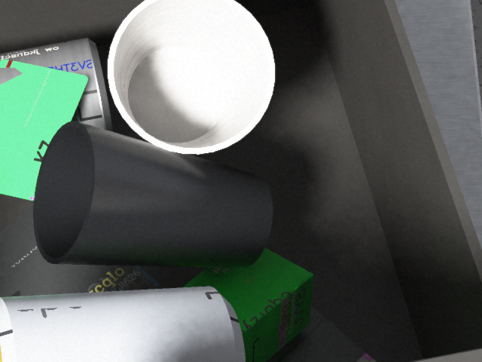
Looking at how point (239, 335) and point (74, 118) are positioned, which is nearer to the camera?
point (239, 335)

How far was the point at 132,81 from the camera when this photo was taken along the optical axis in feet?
2.973

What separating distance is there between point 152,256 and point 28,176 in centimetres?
10.6

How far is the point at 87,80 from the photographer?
916 millimetres

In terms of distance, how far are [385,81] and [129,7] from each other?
205 millimetres

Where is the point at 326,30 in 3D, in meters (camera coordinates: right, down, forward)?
(0.053, -0.093, 1.003)

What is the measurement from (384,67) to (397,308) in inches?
5.79

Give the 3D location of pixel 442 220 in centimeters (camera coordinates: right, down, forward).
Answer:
(9.8, 1.9, 79.1)

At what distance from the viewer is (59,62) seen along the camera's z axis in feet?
3.037

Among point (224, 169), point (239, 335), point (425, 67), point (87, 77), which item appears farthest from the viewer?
point (425, 67)

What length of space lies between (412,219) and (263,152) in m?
0.145

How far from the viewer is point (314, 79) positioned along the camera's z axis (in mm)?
1005

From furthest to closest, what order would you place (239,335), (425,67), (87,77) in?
(425,67) > (87,77) > (239,335)

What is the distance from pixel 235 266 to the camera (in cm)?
85.2

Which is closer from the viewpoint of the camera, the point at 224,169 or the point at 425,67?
the point at 224,169

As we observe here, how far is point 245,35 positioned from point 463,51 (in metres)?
0.215

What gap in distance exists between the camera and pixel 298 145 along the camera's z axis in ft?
3.212

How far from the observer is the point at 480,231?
0.949 m

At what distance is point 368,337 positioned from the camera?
909mm

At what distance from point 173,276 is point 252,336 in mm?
92

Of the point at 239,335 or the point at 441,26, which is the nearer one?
the point at 239,335

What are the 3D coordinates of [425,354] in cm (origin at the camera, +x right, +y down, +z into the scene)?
(10.2, 9.6, 89.3)

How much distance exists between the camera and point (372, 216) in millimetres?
952
